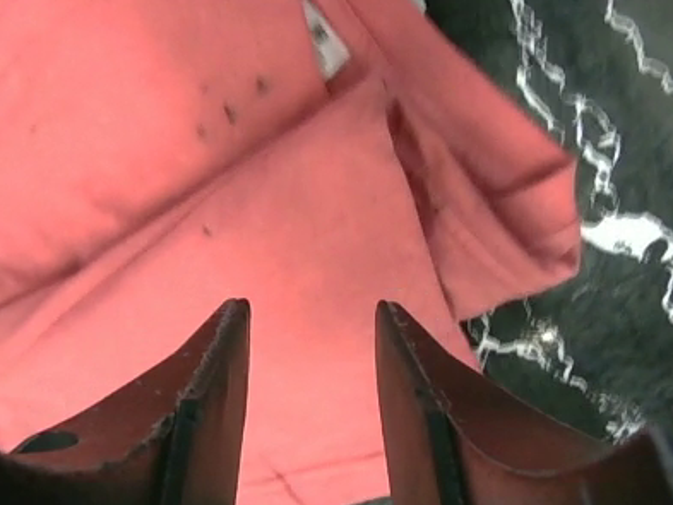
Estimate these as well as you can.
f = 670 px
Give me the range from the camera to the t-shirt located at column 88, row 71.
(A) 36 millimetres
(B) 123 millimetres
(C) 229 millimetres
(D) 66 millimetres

C

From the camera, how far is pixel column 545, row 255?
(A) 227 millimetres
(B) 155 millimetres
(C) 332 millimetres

A

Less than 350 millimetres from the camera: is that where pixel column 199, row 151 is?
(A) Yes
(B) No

A

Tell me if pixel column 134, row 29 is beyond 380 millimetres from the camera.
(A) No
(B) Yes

A

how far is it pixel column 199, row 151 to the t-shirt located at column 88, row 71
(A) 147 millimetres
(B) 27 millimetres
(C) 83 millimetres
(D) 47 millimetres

D

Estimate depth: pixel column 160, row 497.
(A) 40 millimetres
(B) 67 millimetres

B

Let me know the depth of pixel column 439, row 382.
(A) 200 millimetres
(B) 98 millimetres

B

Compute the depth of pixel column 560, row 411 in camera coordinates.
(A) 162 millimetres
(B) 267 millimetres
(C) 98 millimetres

B

